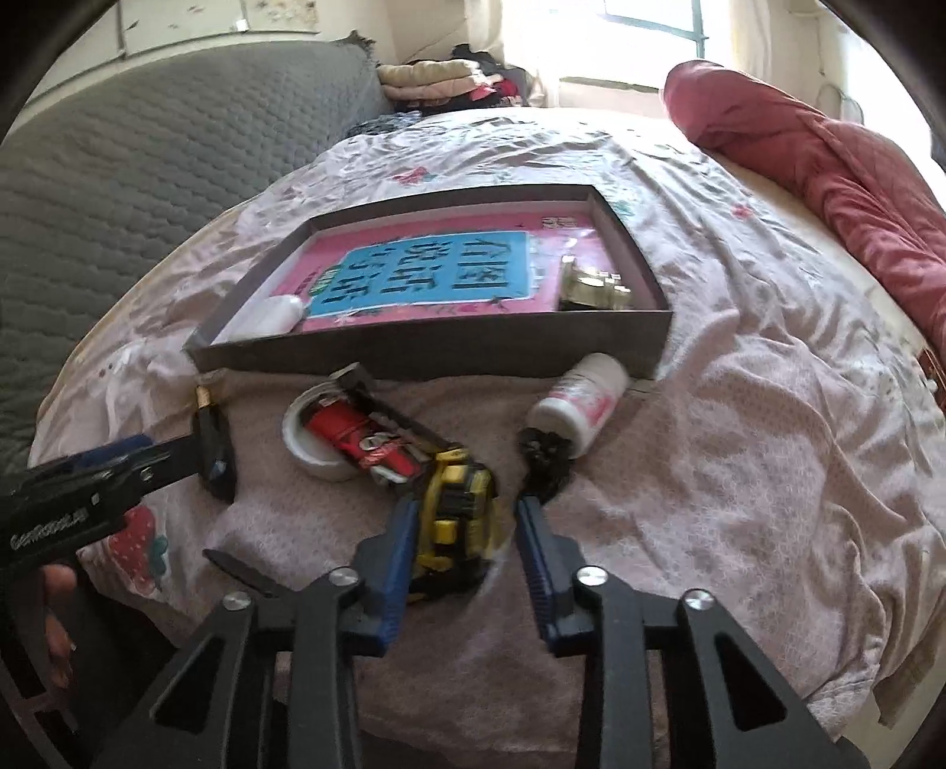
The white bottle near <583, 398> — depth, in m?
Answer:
0.136
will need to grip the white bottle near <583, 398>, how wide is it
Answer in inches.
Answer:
1.0
